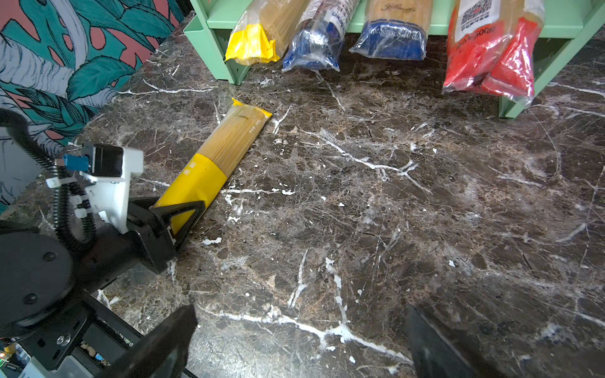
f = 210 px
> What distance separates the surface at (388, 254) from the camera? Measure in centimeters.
27.3 centimeters
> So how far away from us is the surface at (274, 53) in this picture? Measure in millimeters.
267 millimeters
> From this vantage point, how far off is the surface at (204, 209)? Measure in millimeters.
338 millimeters
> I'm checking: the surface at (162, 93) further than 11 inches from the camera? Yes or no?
yes
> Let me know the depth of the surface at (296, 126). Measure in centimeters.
39.2 centimeters
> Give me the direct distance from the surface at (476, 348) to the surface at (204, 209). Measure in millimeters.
378 millimeters
